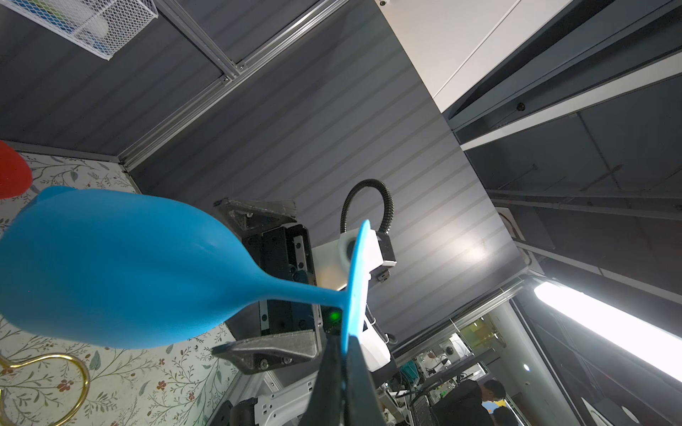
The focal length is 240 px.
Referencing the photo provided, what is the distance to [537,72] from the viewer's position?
219.6 cm

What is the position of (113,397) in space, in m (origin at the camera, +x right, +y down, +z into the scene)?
(-0.421, 0.319, 0.441)

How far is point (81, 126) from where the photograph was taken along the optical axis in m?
0.611

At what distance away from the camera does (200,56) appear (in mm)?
639

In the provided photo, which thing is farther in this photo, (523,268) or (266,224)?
(523,268)

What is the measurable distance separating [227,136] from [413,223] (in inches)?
26.25

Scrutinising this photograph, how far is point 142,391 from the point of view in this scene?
486mm

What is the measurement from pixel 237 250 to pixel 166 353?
24.99 inches

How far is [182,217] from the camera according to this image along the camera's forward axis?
124 millimetres

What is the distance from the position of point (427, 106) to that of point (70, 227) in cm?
82.0

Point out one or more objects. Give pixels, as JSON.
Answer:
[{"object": "wine glass", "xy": [110, 273]}]

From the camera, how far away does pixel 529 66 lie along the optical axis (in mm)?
2257

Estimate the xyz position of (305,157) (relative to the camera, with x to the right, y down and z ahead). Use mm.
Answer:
(-117, -170, 782)

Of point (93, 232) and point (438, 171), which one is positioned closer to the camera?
point (93, 232)

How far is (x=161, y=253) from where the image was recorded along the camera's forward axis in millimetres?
111

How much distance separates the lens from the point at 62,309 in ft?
0.342

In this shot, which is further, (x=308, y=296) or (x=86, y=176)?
(x=86, y=176)

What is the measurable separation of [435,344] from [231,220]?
821 mm
